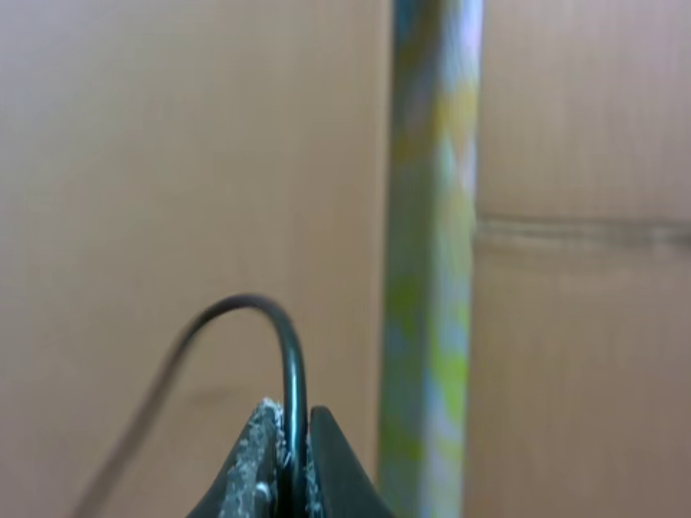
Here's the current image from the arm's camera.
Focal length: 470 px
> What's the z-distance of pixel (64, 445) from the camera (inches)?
about 8.1 in
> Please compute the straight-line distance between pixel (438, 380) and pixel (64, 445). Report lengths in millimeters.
about 222 mm
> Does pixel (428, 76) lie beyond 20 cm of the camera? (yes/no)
yes
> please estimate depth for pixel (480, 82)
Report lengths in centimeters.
about 28.4 cm
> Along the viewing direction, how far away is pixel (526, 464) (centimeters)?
about 27.8 cm
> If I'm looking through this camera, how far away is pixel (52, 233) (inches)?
about 7.7 in
